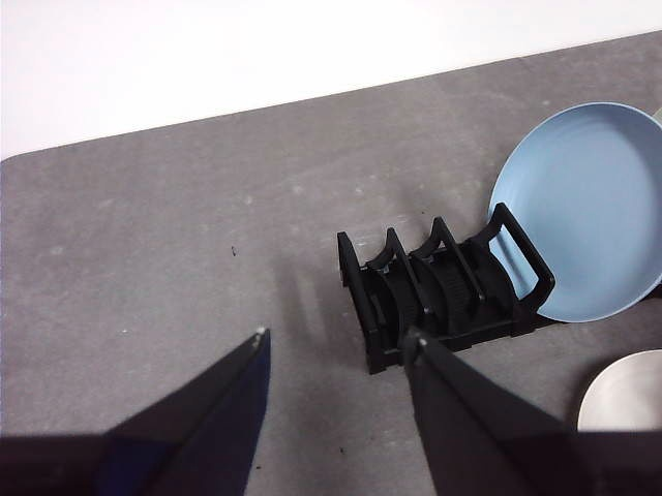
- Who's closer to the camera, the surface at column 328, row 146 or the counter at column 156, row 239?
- the counter at column 156, row 239
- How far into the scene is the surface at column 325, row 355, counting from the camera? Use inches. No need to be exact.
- 19 inches
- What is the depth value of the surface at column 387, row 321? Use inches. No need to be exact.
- 19 inches
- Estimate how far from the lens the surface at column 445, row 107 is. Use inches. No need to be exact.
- 29 inches
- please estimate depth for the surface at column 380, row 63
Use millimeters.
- 765 millimeters
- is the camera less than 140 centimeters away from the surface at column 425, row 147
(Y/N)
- Y
